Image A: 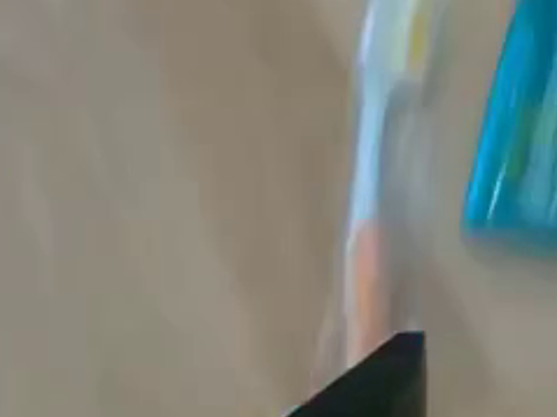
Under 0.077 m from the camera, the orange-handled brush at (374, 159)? no
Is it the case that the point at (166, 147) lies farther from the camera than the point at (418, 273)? yes
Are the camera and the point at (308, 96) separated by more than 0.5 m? no
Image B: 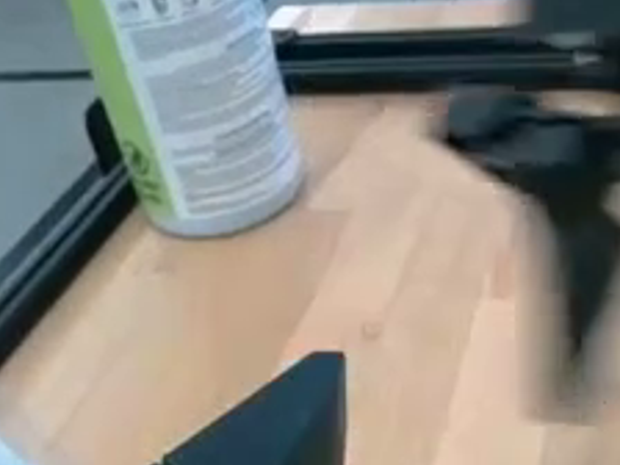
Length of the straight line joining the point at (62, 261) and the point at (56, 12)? 3.250 m
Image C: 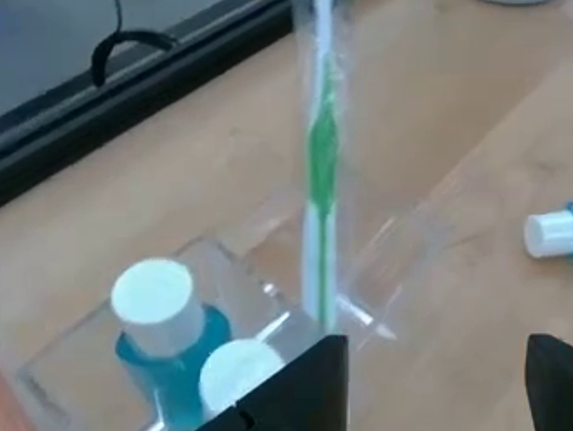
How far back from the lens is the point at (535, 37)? 0.397 m
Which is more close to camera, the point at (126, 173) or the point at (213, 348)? the point at (213, 348)
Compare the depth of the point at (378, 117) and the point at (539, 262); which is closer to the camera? the point at (539, 262)
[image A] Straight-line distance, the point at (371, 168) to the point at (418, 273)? 0.028 m
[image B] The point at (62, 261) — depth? 0.559 m
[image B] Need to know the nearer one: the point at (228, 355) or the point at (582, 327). the point at (582, 327)
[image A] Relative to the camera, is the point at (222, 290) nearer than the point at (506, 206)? no
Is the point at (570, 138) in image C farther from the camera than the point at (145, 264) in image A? yes
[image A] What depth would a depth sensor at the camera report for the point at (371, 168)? 0.185 m
